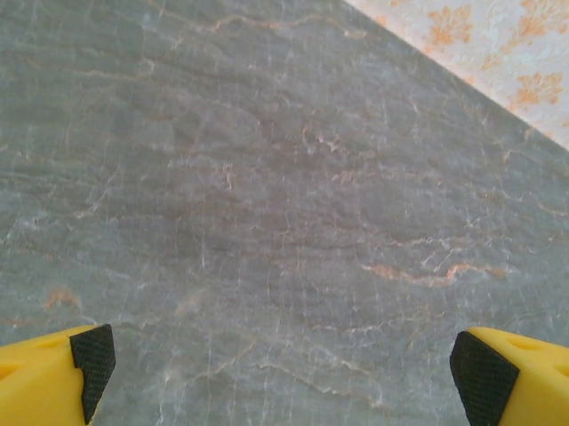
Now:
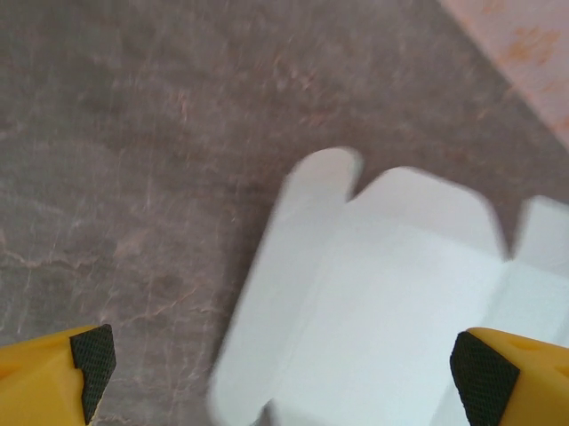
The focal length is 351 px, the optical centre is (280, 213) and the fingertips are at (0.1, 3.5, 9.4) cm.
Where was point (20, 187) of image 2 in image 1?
[95, 257]
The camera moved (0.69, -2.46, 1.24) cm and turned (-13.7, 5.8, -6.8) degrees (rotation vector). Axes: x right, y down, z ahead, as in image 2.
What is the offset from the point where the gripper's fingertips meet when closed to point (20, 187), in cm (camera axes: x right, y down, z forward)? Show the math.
Same point in image 1: (95, 257)
Lens distortion: small
Corrected for the turn = (95, 257) rotated by (13.7, -5.8, 6.8) degrees = (46, 147)
Shift in y = 147 − 187 = -40 px
Pixels from centre = 147 − 213 = -66 px
Depth = (focal length × move down − pixels from centre × move ahead) / shift = (351 × (-2.46) − (-66) × 1.24) / (-40) = (-863.46 − (-81.84)) / (-40) = -781.62 / (-40) = 19.5 cm
Right of the camera ≈ -14.6 cm
Down from the camera ≈ -1.5 cm
From the fingertips = (right, down, depth) − fingertips = (-14.6, -1.5, 19.5) − (0.1, 3.5, 9.4) = (-14.7, -5.0, 10.1) cm
Between the fingers? no
